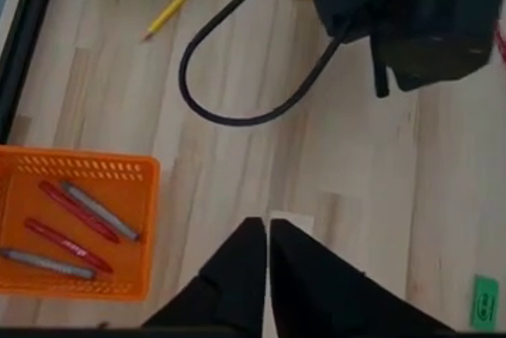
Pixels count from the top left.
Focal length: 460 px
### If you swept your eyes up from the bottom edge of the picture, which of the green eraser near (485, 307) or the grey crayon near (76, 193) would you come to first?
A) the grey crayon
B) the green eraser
B

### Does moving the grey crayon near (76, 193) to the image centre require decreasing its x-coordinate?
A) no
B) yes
A

